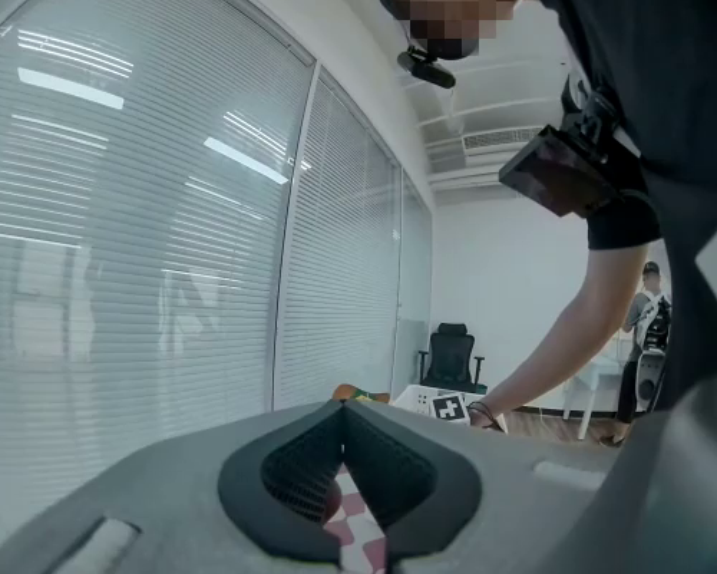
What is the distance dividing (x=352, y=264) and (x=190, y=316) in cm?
79.6

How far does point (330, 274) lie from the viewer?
979 mm

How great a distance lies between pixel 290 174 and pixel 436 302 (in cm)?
238.7

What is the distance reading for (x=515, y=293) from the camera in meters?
2.231

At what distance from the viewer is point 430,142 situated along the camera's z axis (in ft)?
7.818

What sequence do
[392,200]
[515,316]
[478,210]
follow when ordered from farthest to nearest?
[478,210] > [515,316] > [392,200]

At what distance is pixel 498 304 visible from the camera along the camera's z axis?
2320 millimetres

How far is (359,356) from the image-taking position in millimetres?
1205

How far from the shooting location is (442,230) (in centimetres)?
275.6

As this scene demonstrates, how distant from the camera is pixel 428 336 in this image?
2.548 m

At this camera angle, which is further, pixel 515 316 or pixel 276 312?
pixel 515 316

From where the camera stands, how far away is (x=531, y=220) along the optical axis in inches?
86.53

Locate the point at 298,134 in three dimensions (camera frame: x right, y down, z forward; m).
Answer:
(-0.239, -0.638, 0.778)

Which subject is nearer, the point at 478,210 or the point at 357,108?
the point at 357,108

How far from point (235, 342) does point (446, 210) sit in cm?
293.9

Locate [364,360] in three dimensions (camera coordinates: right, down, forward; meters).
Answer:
(0.041, 0.446, 1.258)

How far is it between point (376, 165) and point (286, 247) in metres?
1.010

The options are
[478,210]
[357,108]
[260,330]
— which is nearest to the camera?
[260,330]

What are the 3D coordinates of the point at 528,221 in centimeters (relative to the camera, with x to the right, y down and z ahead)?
(205.4, -80.1, 221.5)

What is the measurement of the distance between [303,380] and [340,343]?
0.281 m

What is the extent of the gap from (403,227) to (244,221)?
1388mm

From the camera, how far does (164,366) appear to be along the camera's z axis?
408mm
